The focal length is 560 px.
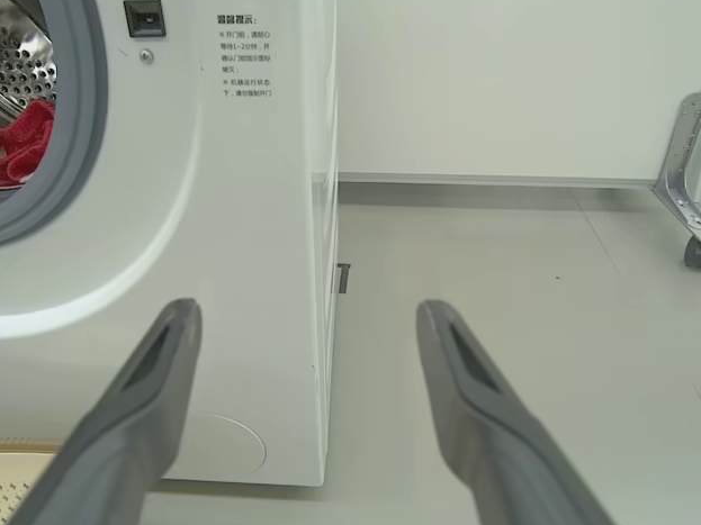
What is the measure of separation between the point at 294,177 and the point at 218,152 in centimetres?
4.6

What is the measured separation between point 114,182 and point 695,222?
0.852m

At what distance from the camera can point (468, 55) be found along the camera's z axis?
0.839 metres

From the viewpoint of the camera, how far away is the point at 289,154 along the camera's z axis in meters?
0.315

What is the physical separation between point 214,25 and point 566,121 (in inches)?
29.56

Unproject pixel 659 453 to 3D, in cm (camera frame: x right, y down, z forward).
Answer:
(31.5, 19.6, 59.9)

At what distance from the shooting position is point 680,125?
0.898m

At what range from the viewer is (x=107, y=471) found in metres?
0.065

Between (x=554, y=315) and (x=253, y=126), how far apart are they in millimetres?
591

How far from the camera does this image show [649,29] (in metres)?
0.813

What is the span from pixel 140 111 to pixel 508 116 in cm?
70.1

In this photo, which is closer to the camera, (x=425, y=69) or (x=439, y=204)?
(x=425, y=69)

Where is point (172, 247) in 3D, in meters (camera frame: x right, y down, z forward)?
(-0.115, -0.010, 0.350)

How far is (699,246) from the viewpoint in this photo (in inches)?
33.62

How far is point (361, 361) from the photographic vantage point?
68.8cm

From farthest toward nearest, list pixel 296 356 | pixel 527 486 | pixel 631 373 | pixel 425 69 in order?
pixel 425 69 → pixel 631 373 → pixel 296 356 → pixel 527 486

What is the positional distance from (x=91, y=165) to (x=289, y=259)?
0.140 meters

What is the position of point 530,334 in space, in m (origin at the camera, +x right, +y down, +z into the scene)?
(0.230, 0.093, 0.743)

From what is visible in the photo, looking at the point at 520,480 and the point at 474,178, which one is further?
the point at 474,178

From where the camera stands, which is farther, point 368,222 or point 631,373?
point 368,222

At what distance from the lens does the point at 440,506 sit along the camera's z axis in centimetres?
53.5

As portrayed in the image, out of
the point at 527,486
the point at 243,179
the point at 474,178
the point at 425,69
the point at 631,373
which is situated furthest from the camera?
the point at 474,178

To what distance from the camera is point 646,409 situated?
64.7cm
